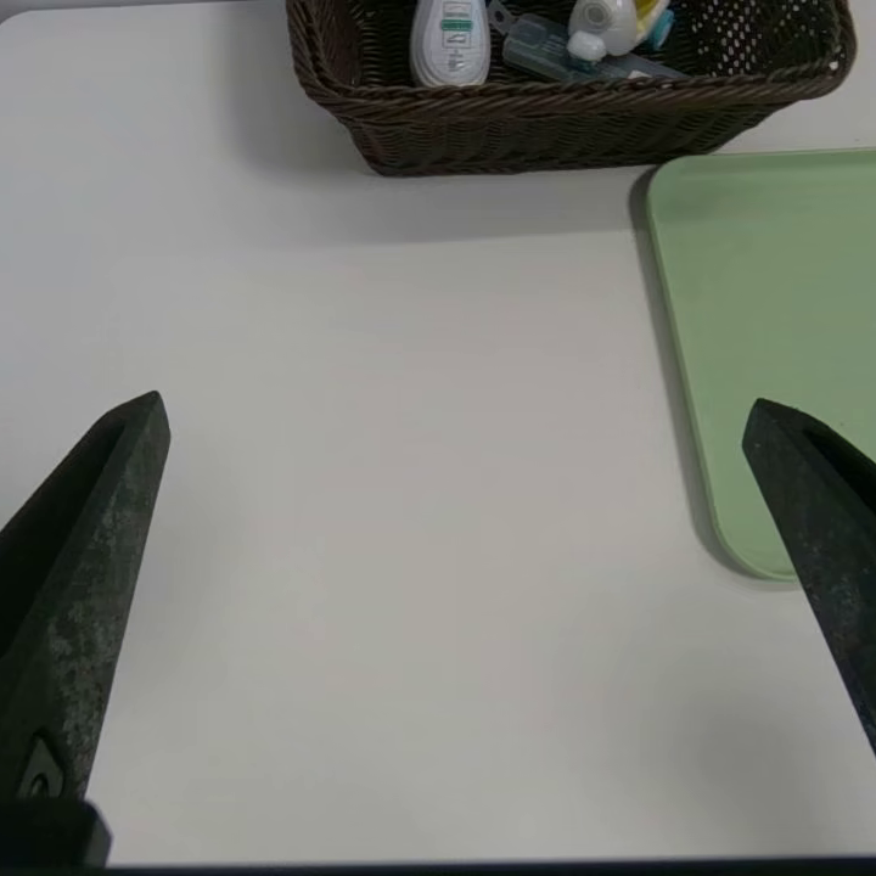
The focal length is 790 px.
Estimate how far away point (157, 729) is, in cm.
38.3
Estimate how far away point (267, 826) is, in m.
0.367
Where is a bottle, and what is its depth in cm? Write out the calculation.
Pixel: (448, 59)
Edges: (413, 43), (489, 43)
Apparent size = 489 - 413 = 76 px
True size ≈ 4.6 cm
Distance from the camera = focal length · true size / apparent size = 790 · 4.6 / 76 = 47.8 cm
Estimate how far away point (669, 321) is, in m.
0.461
